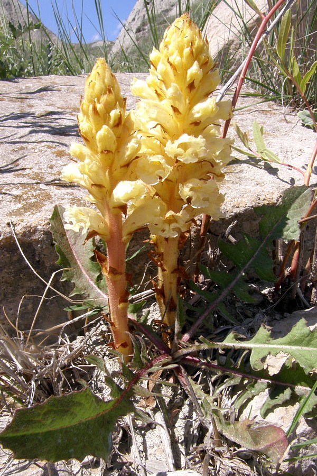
The physical width of the tall yellow flower spike @ (180, 145) comes out to 1.9 inches.
The tall yellow flower spike @ (180, 145) sits 12.6 inches from the camera.
The estimated width of the thick reddish stem is 0.4 inches.
The actual length of the thick reddish stem is close to 3.5 inches.
The object referred to as the tall yellow flower spike @ (180, 145) is roughly 6.9 inches long.
As for the basal rosette leaf @ (78, 260) and the thick reddish stem, the farther away is the basal rosette leaf.
